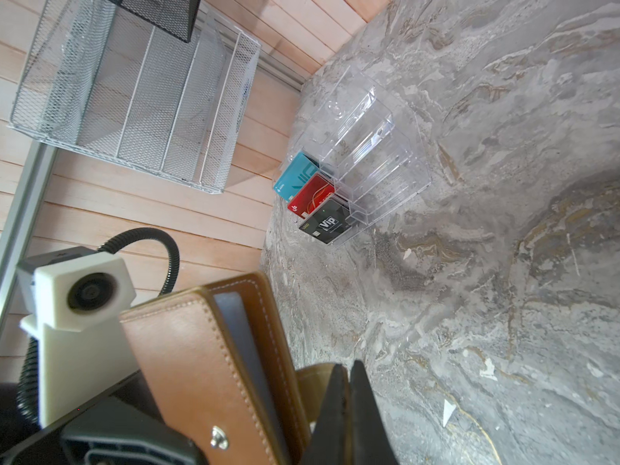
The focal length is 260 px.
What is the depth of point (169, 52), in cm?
49.6
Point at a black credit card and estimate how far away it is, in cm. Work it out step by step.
Pixel: (325, 223)
Endpoints: (316, 208), (340, 235)
Size in the image = sqrt((340 - 316)^2 + (235 - 208)^2) = 36 px
Actual size: about 5.3 cm
Distance from the camera = focal length * actual size / size in the image = 260 * 5.3 / 36 = 38.3 cm
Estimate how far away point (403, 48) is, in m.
0.37
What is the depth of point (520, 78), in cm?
21.9
